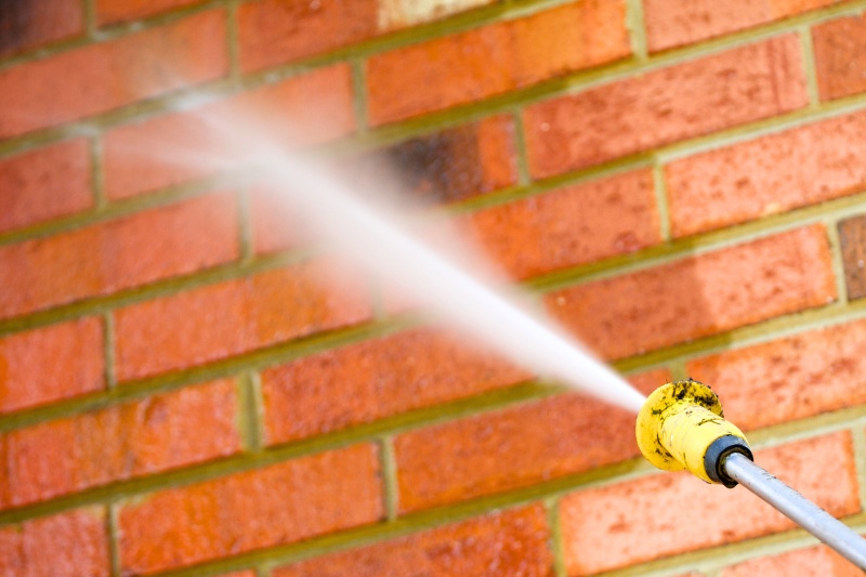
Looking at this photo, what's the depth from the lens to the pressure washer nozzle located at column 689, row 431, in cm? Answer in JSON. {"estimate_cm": 66.7}
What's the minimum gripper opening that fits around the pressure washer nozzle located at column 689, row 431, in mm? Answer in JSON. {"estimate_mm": 51}
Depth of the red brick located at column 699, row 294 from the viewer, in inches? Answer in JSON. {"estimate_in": 35.2}
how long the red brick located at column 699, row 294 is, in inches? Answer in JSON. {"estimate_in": 7.7}
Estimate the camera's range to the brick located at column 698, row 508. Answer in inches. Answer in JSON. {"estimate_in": 34.3}
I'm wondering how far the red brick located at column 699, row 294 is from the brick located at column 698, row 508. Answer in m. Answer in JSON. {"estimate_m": 0.152}
